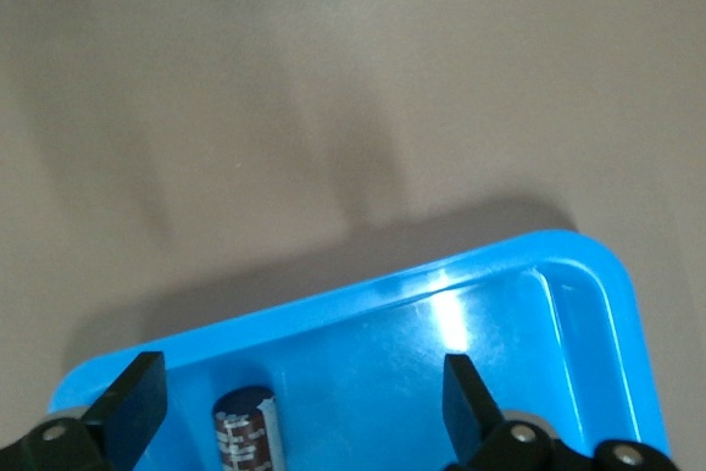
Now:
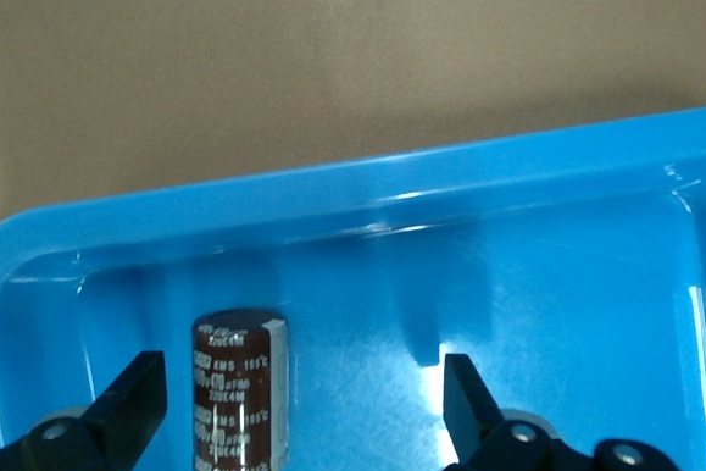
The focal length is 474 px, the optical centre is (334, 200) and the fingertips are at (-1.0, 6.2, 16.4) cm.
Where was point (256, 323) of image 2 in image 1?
[253, 406]
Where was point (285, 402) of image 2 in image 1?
[281, 452]
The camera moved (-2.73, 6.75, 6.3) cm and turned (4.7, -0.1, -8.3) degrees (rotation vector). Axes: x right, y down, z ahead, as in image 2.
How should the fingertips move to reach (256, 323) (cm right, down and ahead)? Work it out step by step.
Match in image 1: (253, 406)
Lens distortion: small
Corrected for the turn = (253, 406) rotated by (-4.7, 0.1, 8.3) degrees = (218, 439)
Shift in y = 439 - 323 = 116 px
Pixels from centre = 439 - 200 = 239 px
Depth = (focal length * move down - pixels from centre * move ahead) / shift = (474 * 6.75 - 239 * 6.3) / 116 = (3199.5 - 1505.7) / 116 = 1693.8 / 116 = 14.6 cm
Right of the camera = (x - centre x) * depth / focal length = (256 - 334) * 14.6 / 474 = -2.4 cm
Down from the camera = (y - centre y) * depth / focal length = (323 - 200) * 14.6 / 474 = 3.8 cm
Offset = (right, down, depth) - fingertips = (-2.4, 3.8, 14.6) - (-1.0, 6.2, 16.4) = (-1.4, -2.4, -1.8) cm
If I closed now, would that point be between the fingertips? no
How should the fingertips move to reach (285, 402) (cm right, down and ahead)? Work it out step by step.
Match in image 1: (281, 452)
Lens distortion: small
Corrected for the turn = (281, 452) rotated by (-4.7, 0.1, 8.3) degrees = (239, 493)
Shift in y = 493 - 402 = 91 px
Pixels from centre = 493 - 200 = 293 px
Depth = (focal length * move down - pixels from centre * move ahead) / shift = (474 * 6.75 - 293 * 6.3) / 91 = (3199.5 - 1845.9) / 91 = 1353.6 / 91 = 14.9 cm
Right of the camera = (x - centre x) * depth / focal length = (285 - 334) * 14.9 / 474 = -1.5 cm
Down from the camera = (y - centre y) * depth / focal length = (402 - 200) * 14.9 / 474 = 6.3 cm
Offset = (right, down, depth) - fingertips = (-1.5, 6.3, 14.9) - (-1.0, 6.2, 16.4) = (-0.5, 0.1, -1.5) cm
If I closed now, would that point be between the fingertips? yes
